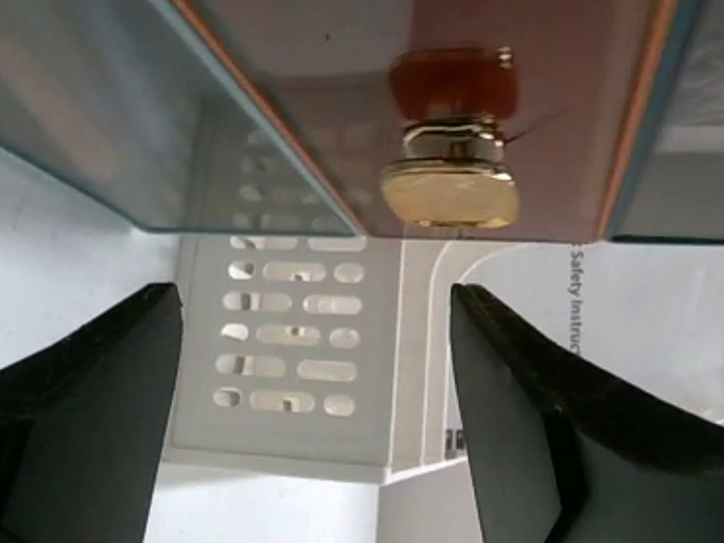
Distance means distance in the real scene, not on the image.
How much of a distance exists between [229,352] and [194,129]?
140 mm

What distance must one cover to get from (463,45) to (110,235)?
0.17 m

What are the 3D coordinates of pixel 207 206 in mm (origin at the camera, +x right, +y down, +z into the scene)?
(-46, -19, 225)

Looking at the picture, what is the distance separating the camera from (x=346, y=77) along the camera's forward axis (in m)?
0.13

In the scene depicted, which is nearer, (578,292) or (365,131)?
(365,131)

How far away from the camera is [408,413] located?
346 millimetres

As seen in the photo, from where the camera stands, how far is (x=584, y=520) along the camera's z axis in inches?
2.68

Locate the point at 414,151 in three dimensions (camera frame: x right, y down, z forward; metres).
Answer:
(0.010, -0.024, 0.152)

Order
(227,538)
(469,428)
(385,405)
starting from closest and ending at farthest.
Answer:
(469,428)
(385,405)
(227,538)

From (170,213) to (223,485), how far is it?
16.2 cm

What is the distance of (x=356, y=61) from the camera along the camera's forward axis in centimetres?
12.7

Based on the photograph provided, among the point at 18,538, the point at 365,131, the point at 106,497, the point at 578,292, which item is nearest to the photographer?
the point at 18,538

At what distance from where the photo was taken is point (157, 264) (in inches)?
11.10

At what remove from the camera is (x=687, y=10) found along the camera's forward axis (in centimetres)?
10.5

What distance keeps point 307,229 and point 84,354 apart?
139 millimetres

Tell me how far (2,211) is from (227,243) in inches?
4.34

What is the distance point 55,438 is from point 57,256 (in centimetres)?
14.8

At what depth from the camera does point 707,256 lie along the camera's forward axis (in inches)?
19.27

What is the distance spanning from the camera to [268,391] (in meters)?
0.28

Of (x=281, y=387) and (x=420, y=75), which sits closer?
(x=420, y=75)

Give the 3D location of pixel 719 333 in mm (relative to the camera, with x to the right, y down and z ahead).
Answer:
(224, 38, 488)

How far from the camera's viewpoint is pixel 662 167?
168 mm
